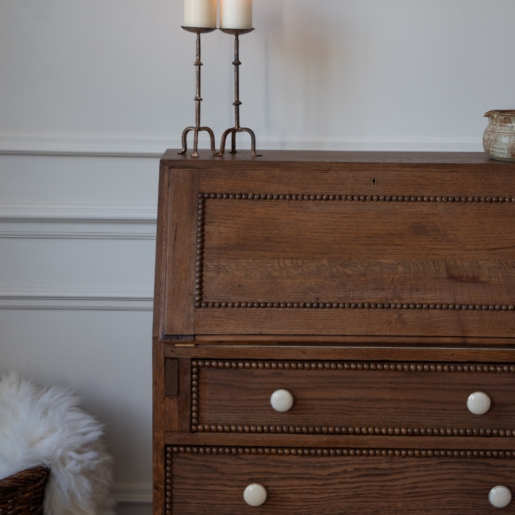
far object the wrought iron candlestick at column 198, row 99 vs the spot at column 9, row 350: the spot at column 9, row 350
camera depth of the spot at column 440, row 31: 5.7 ft
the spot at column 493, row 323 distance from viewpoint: 4.5 ft
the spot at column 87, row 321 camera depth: 6.1 ft
